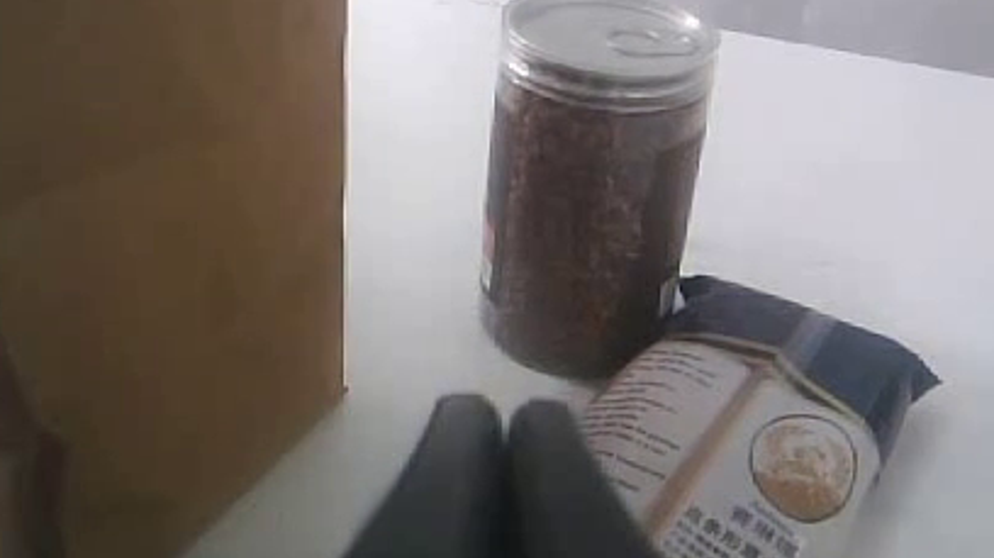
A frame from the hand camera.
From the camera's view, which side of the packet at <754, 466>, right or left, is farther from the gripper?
Right
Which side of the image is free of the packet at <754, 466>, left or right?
Left
